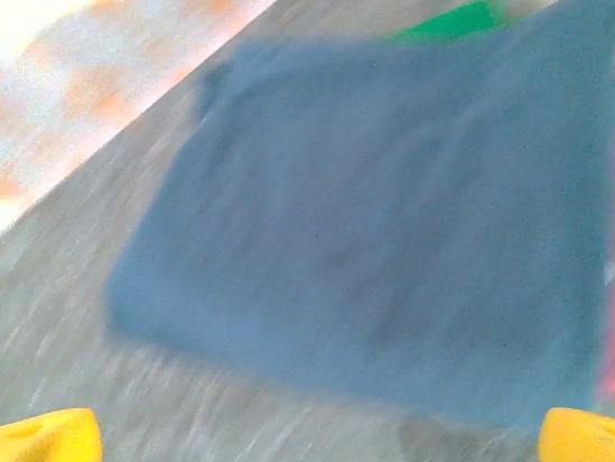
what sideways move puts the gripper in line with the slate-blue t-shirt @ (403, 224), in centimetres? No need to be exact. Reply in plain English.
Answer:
The arm's lateral step to align the jaws with the slate-blue t-shirt @ (403, 224) is 4 cm to the right.
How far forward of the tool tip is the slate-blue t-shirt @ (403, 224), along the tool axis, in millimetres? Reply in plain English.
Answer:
The gripper's remaining advance to be level with the slate-blue t-shirt @ (403, 224) is 124 mm.
